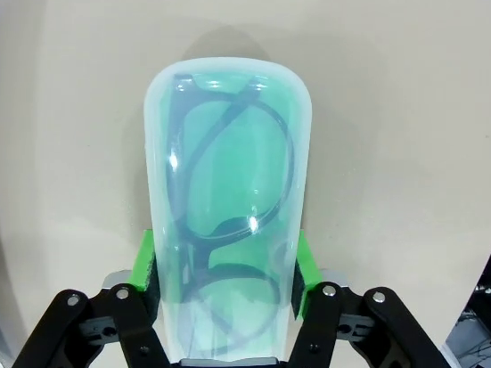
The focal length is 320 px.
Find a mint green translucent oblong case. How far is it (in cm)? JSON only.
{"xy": [227, 119], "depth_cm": 10.5}
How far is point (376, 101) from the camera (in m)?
0.138
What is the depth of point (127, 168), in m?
0.142
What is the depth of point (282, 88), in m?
0.106
